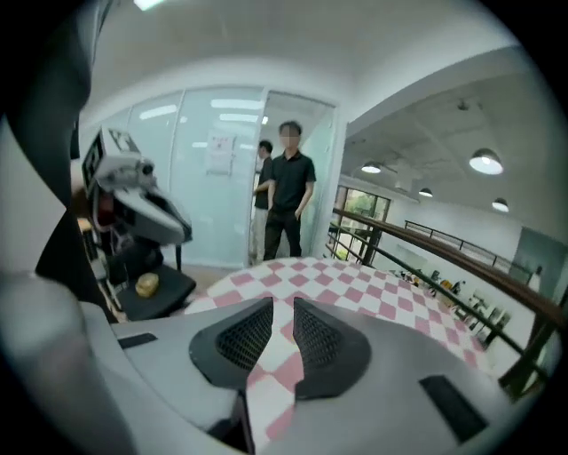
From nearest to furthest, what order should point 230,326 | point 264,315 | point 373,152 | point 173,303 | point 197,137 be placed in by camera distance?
point 230,326, point 264,315, point 173,303, point 197,137, point 373,152

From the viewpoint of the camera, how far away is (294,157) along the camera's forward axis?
1.22m

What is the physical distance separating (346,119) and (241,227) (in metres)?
1.99

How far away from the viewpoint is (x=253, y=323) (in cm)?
7.8

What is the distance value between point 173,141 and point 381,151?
5142mm

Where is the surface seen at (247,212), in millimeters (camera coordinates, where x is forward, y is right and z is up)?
(1634, -449, 235)

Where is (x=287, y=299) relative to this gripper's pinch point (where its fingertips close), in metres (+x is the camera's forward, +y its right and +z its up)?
(0.307, 0.023, -0.169)

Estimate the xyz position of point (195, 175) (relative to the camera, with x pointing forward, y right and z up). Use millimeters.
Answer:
(1434, -1094, 704)

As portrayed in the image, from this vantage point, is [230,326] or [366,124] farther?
[366,124]

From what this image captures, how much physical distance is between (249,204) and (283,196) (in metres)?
0.48

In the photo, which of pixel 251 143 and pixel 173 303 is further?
pixel 251 143

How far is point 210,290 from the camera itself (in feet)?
1.31

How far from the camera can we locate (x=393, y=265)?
14.567ft

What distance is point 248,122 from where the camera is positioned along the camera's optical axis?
1.30 meters

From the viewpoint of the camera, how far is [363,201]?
5101 millimetres

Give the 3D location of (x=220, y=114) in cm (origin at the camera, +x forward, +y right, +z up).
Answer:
(123.1, -76.0, 143.0)

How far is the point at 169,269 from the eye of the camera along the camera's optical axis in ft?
2.82

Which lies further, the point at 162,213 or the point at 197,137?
the point at 197,137

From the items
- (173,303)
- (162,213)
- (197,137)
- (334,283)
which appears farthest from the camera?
(197,137)

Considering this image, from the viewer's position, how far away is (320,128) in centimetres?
181.6

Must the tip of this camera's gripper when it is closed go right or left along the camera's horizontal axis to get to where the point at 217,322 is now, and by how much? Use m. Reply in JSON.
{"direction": "left", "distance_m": 0.030}

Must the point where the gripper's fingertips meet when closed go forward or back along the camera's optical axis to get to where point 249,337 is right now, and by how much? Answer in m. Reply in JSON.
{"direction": "back", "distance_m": 0.032}

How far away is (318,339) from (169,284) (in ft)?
3.54

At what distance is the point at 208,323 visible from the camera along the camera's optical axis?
60mm

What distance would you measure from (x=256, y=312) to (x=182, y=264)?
2.25 m

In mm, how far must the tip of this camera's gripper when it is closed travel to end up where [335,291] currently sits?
445

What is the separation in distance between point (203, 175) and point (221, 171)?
24.3cm
